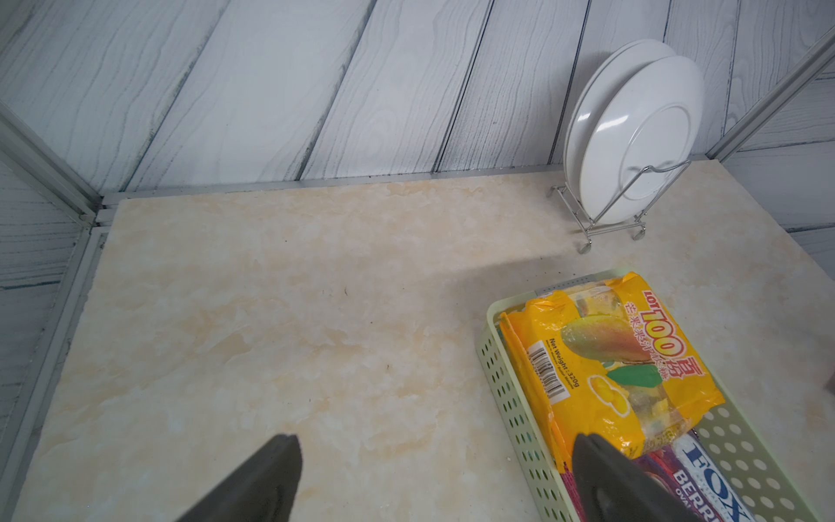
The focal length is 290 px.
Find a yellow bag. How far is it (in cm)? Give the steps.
Location: (613, 376)
Opposite edges: (529, 403), (683, 334)
Size in pixels = √((683 − 529)² + (403 − 334)²) = 169 px
Physical size ≈ 15.7 cm
Depth = focal length × physical size / size in pixels = 290 × 15.7 / 169 = 26.9 cm
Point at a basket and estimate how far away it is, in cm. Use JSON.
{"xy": [735, 446], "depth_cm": 27.6}
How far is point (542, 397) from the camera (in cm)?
24.6
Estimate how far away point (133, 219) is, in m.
0.384
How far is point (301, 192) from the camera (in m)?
0.443
